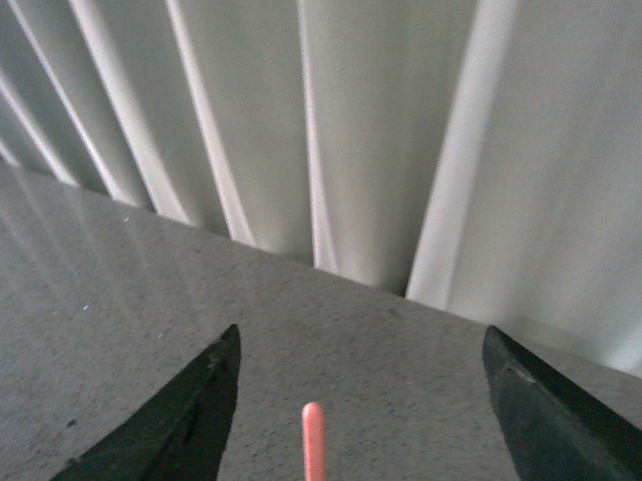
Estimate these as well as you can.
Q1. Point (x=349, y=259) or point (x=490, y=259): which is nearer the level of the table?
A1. Point (x=349, y=259)

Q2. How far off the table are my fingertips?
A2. ~26.3 cm

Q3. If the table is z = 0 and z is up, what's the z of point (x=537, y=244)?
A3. ~10.4 cm

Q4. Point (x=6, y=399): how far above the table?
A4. ~0.0 cm

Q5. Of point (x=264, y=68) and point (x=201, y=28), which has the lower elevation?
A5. Point (x=264, y=68)

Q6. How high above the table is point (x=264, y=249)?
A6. ~0.0 cm

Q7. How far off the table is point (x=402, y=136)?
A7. ~17.7 cm

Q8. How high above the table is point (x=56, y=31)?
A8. ~25.6 cm

